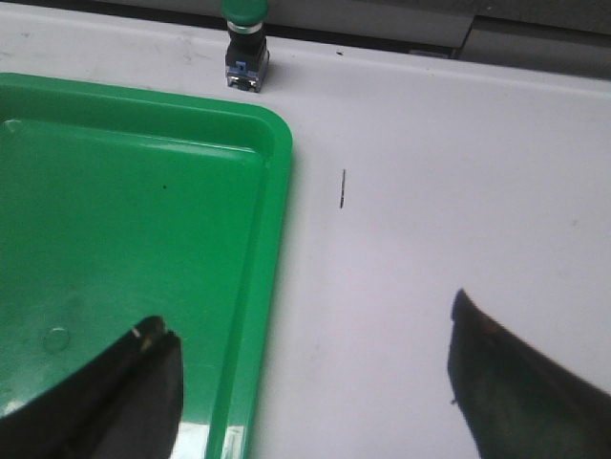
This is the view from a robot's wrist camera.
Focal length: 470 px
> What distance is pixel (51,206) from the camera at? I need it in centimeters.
34.8 centimeters
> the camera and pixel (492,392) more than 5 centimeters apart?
Yes
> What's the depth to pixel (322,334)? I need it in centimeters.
31.7 centimeters
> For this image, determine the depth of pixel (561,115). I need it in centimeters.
44.3 centimeters
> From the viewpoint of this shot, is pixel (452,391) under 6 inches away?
No
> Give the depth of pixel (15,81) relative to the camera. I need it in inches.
14.5 inches
